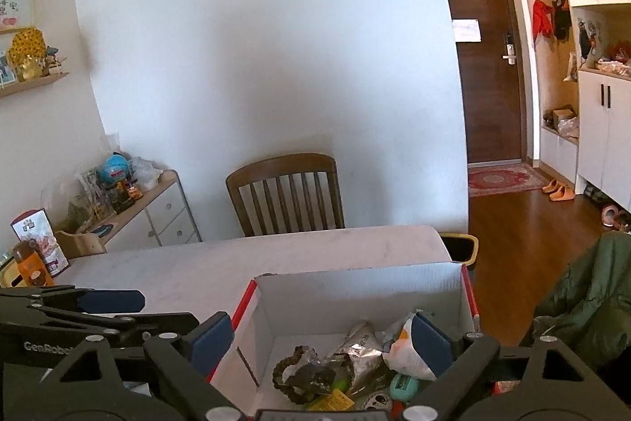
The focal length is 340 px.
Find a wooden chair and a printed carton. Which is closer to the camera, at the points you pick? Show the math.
Wooden chair: pixel (286, 195), depth ≈ 138.3 cm
Printed carton: pixel (41, 231), depth ≈ 80.1 cm
Comparison: 80.1 < 138.3
Closer: printed carton
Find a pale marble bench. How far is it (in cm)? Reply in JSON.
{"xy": [218, 269], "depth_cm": 70.5}
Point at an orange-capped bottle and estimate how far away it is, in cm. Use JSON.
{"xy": [34, 267], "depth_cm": 65.2}
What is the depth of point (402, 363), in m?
0.329
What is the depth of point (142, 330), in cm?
15.3
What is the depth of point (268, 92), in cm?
126.5
